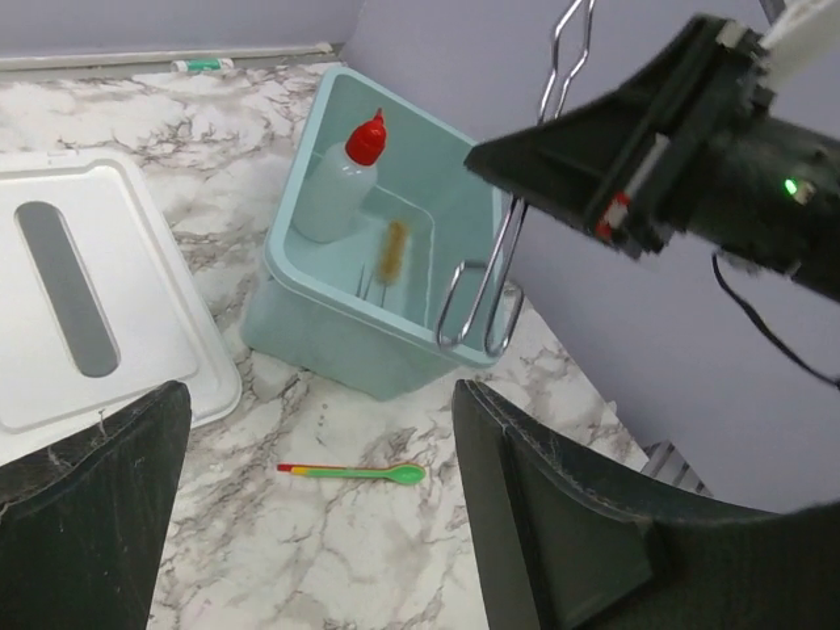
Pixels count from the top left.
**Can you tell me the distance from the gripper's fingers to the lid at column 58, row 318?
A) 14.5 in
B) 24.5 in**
A

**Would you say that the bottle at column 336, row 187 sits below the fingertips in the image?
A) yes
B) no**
B

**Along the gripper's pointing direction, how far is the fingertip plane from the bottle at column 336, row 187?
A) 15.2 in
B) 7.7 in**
A

